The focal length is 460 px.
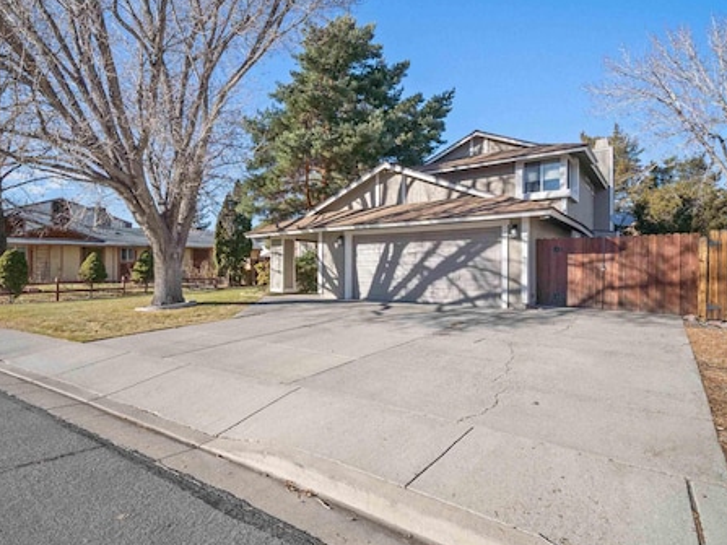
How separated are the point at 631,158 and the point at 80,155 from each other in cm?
4274

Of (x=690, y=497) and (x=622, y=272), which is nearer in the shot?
(x=690, y=497)

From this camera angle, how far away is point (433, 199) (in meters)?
16.1

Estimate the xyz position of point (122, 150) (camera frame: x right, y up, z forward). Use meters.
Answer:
(-6.06, 3.05, 11.14)

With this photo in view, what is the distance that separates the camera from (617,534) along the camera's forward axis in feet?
8.65

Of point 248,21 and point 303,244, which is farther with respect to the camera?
point 303,244

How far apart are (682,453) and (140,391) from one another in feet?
17.9

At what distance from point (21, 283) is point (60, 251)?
13256 millimetres

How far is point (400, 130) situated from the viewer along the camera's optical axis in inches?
947

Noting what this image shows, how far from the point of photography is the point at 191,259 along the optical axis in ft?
111

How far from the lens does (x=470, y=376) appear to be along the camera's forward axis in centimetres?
562

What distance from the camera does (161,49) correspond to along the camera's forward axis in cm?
1157

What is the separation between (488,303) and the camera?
1348 centimetres

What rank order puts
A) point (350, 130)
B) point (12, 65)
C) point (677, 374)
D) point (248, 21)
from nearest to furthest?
point (677, 374) → point (12, 65) → point (248, 21) → point (350, 130)

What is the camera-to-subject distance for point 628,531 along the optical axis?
2663mm

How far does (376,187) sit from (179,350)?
38.8 feet

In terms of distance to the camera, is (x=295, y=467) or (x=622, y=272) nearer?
(x=295, y=467)

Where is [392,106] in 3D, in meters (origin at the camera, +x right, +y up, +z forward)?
(1.47, 8.85, 24.93)

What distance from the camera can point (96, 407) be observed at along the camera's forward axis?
5.00m

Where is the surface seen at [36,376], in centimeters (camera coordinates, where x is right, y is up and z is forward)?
(-467, -148, 615)

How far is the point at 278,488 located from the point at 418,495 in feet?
3.40

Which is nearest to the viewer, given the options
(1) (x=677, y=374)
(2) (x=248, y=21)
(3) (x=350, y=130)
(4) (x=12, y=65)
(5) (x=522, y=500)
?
(5) (x=522, y=500)

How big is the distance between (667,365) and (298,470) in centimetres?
531
